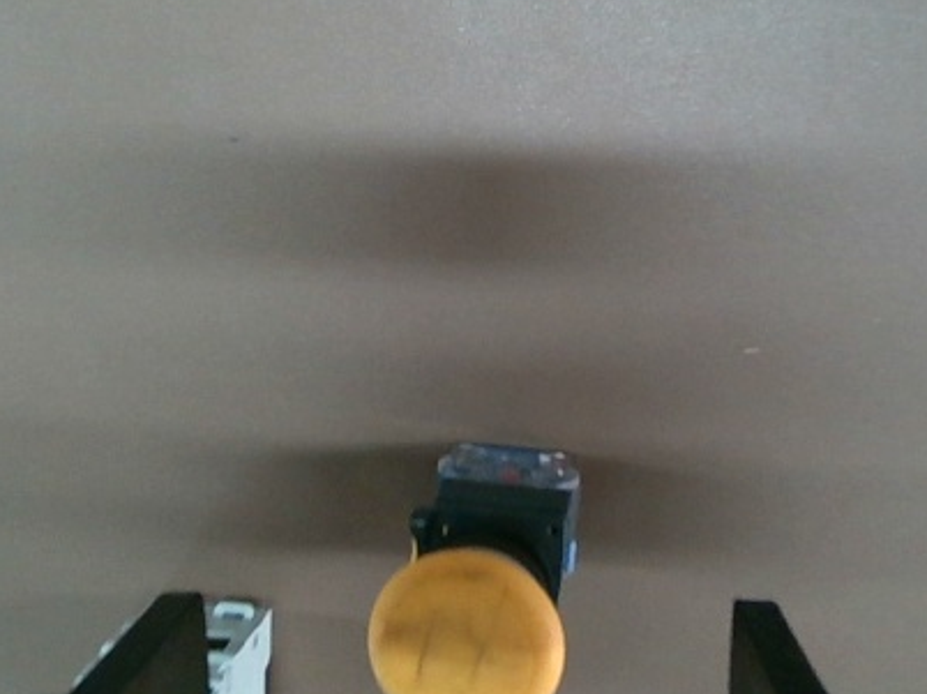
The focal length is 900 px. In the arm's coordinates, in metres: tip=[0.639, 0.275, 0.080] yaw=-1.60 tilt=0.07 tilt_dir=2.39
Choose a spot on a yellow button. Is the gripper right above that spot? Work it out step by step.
Yellow button: at (466, 639)
Spot straight below the gripper: (481, 604)
Offset right in the image ~ -0.003 m
Offset up in the image ~ -0.007 m
Image right, in the arm's axes = (cos(yaw), sin(yaw)) = (cos(-1.60), sin(-1.60)) = (-0.029, -1.000)
Image up, in the arm's axes = (-sin(yaw), cos(yaw)) = (1.000, -0.029)
Move = offset right * image right + offset up * image up = -0.003 * (-0.029, -1.000) + (-0.007) * (1.000, -0.029) = (-0.007, 0.003) m
Goal = tip + move = (0.639, 0.275) + (-0.007, 0.003) = (0.632, 0.278) m
Length of the move = sqrt((-0.007)**2 + 0.003**2) = 0.008 m
Lined up (within 0.02 m)? 0.008 < 0.02, so yes
